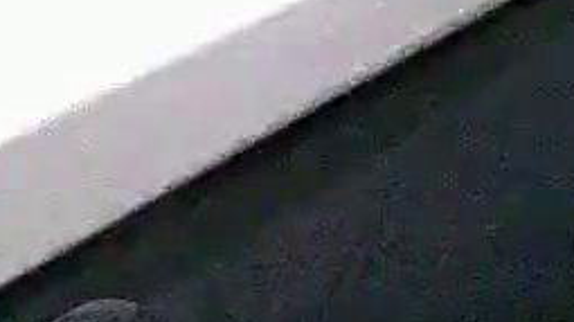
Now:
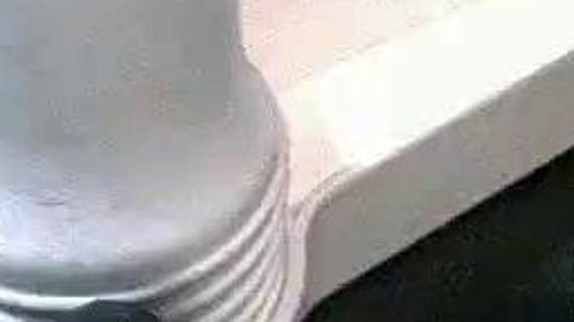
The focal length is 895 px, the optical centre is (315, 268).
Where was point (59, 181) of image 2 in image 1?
out of view
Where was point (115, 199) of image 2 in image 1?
out of view
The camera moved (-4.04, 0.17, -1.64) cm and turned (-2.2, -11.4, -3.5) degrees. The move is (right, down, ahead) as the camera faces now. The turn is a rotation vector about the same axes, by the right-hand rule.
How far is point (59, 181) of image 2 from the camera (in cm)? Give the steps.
Match in image 1: out of view, so can't triangulate
Depth ≈ 11.7 cm
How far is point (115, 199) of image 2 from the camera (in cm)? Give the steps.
Match in image 1: out of view, so can't triangulate
Depth ≈ 12.0 cm
